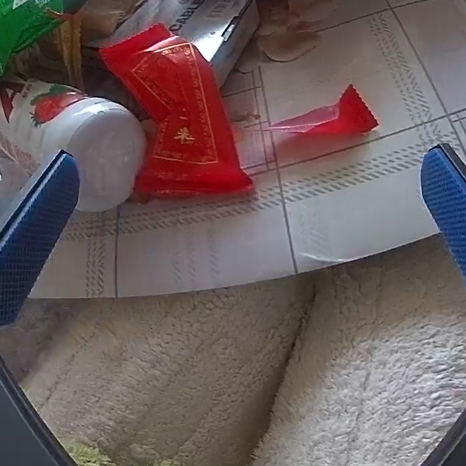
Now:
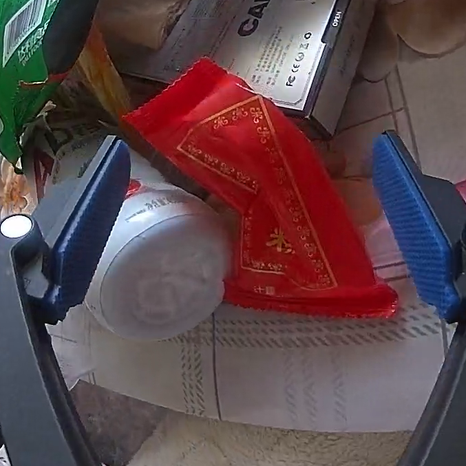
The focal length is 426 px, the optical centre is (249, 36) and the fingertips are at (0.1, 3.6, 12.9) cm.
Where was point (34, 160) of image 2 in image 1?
out of view
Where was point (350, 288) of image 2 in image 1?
[226, 168]
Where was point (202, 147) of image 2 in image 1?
[147, 71]
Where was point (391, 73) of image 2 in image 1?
[255, 69]
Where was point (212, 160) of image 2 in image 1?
[150, 81]
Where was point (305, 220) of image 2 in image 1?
[206, 120]
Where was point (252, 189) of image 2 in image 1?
[171, 103]
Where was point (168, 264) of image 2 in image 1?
[104, 149]
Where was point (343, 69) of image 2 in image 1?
[227, 60]
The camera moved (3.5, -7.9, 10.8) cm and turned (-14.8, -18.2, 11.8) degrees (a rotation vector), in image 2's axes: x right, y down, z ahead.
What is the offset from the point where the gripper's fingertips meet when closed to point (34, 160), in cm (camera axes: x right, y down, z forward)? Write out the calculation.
Match in image 1: out of view, so can't triangulate
Depth by eye ≈ 19.9 cm
Right of the camera ≈ -11.5 cm
Down from the camera ≈ 6.6 cm
Offset = (right, down, depth) − fingertips = (-11.5, 6.6, 19.9) − (0.1, 3.6, 12.9) = (-11.6, 3.0, 7.0) cm
Between the fingers? no
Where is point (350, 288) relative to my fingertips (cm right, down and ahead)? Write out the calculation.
Match in image 1: (226, 168)
Lens distortion: too large to triangulate
Depth by eye ≈ 11.8 cm
Right of the camera ≈ 3.3 cm
Down from the camera ≈ 8.2 cm
Offset = (right, down, depth) − fingertips = (3.3, 8.2, 11.8) − (0.1, 3.6, 12.9) = (3.2, 4.6, -1.1) cm
Between the fingers? no
